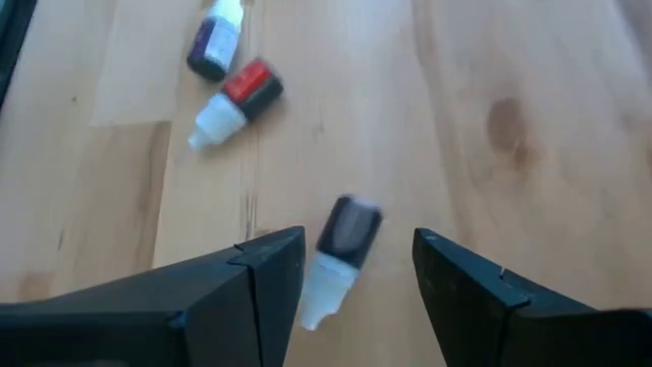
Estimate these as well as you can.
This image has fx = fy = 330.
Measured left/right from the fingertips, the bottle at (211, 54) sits 65 millimeters to the left.
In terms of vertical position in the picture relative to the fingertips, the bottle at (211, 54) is further up.
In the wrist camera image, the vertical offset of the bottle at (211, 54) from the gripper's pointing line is 58 millimeters up.
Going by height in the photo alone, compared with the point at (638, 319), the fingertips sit higher.
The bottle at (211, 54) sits 147 millimeters from the camera.
